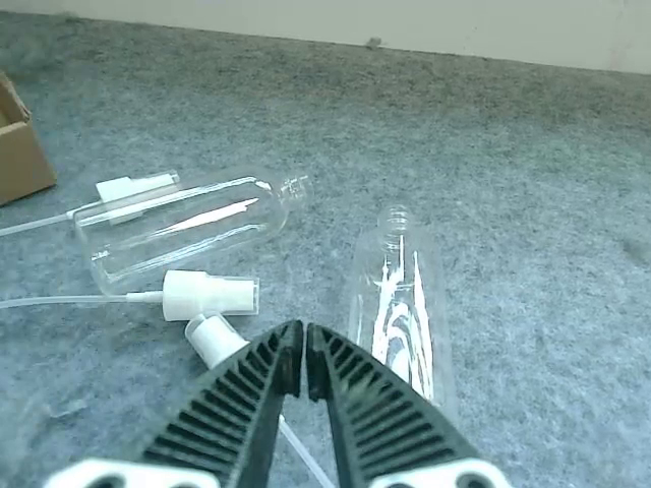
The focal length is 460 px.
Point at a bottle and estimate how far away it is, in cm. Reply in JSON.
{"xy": [138, 236], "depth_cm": 24.5}
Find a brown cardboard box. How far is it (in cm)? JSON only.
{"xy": [25, 172], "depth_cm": 24.8}
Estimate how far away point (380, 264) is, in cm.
23.8
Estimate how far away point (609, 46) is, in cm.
38.9
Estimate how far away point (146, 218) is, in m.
0.25
